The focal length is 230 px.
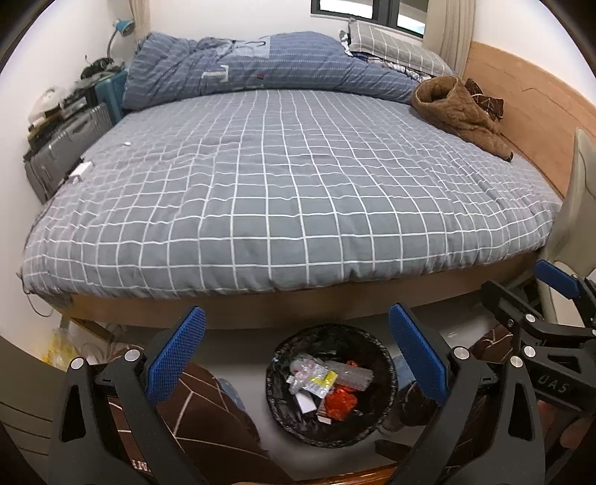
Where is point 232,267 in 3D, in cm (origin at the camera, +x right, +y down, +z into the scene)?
(-8.3, 2.9, 29.2)

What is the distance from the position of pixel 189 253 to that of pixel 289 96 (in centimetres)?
80.5

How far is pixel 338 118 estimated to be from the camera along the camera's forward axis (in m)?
0.624

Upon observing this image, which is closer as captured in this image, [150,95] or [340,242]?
[340,242]

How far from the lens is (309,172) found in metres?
0.400

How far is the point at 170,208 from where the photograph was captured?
1.065 feet

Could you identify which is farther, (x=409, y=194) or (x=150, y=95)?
(x=150, y=95)

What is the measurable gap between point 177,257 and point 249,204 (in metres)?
0.129

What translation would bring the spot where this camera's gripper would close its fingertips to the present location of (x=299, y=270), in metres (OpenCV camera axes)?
(0.005, -0.003, 0.165)

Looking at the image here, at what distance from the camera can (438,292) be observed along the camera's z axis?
463 mm

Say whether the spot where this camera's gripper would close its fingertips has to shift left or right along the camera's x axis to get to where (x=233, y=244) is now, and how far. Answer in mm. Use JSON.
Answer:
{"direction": "left", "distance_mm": 81}

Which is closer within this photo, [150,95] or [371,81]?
[150,95]

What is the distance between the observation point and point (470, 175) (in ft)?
1.510

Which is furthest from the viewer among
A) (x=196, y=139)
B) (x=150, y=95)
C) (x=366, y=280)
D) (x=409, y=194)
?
(x=150, y=95)

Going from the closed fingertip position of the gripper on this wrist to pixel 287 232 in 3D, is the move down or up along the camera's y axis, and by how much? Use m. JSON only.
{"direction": "up", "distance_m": 0.052}

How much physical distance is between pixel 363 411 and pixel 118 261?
568mm

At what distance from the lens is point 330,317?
1.530 feet

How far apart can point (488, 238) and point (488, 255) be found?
0.036 meters

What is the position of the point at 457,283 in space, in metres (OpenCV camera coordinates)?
(0.394, 0.093, 0.452)

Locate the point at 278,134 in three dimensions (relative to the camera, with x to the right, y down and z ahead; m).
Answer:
(-0.042, -0.264, 0.503)

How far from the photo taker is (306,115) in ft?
2.052

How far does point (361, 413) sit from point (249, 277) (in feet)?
1.339

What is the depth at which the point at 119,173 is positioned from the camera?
15.40 inches

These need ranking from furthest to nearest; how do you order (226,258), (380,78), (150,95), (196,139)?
(380,78) → (150,95) → (196,139) → (226,258)

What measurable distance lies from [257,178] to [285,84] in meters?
0.777

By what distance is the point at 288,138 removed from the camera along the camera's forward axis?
48.9 cm

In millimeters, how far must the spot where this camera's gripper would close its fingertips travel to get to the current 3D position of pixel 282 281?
169
